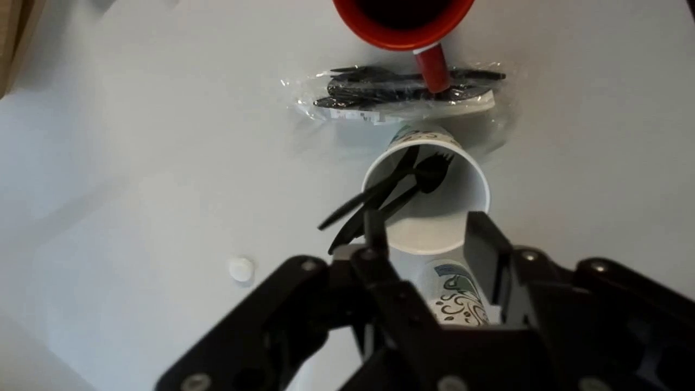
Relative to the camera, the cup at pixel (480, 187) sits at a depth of 28 centimetres.
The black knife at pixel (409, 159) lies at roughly 34 centimetres from the camera.
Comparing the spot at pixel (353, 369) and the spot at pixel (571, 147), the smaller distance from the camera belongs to the spot at pixel (571, 147).
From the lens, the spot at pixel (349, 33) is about 34 centimetres away.
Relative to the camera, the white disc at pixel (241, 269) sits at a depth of 47 centimetres.
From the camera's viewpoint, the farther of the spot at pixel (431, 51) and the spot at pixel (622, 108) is the spot at pixel (622, 108).
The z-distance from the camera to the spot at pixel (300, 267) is 12 centimetres.
